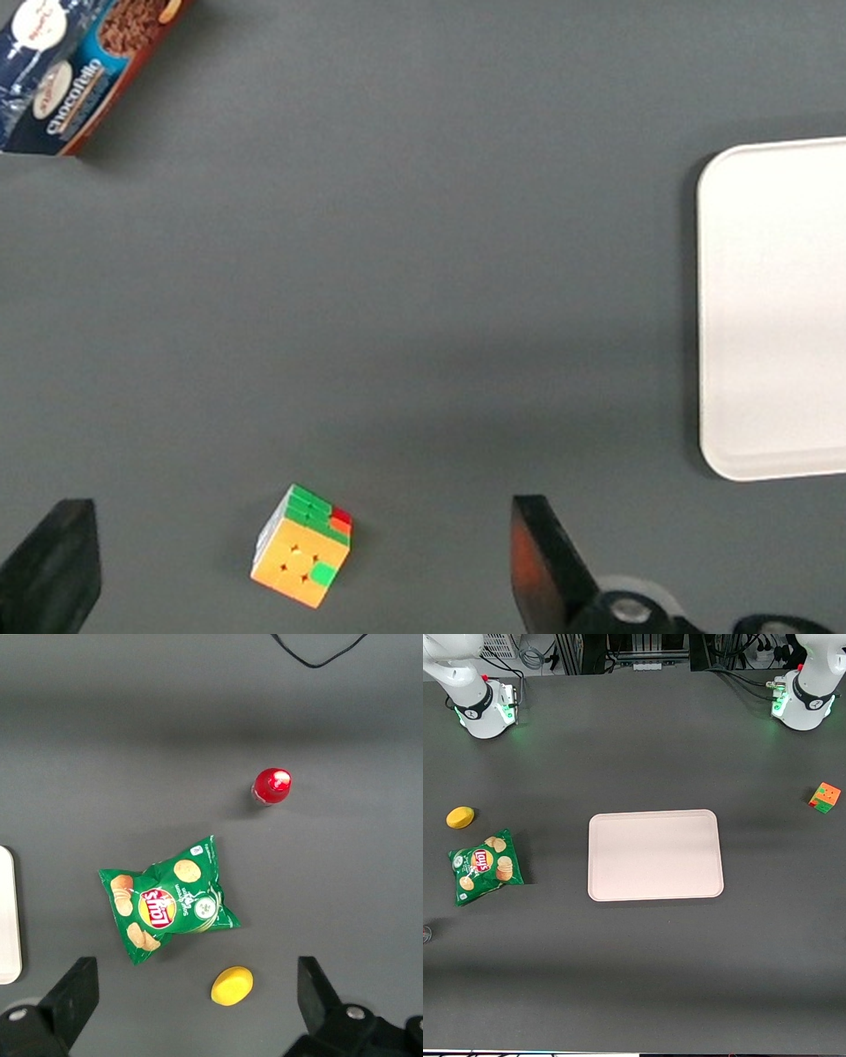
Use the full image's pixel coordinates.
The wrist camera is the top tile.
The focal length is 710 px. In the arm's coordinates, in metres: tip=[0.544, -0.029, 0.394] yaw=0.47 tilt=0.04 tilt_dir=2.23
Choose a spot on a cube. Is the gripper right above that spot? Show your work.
Cube: at (301, 544)
Going straight down, the gripper lands at: (336, 276)
Offset right in the picture ≈ -0.026 m
Offset up in the picture ≈ -0.193 m
Picture right, in the arm's axes = (cos(yaw), sin(yaw)) = (cos(0.47), sin(0.47)) = (0.892, 0.453)
Picture up, in the arm's axes = (-sin(yaw), cos(yaw)) = (-0.453, 0.892)
Move = offset right × picture right + offset up × picture up = -0.026 × (0.892, 0.453) + (-0.193) × (-0.453, 0.892) = (0.064, -0.184) m
Goal = tip + move = (0.544, -0.029) + (0.064, -0.184) = (0.608, -0.213) m
Distance to move = √(0.064² + (-0.184)²) = 0.195 m
Lined up (within 0.02 m)? 0.195 ≥ 0.02, so no
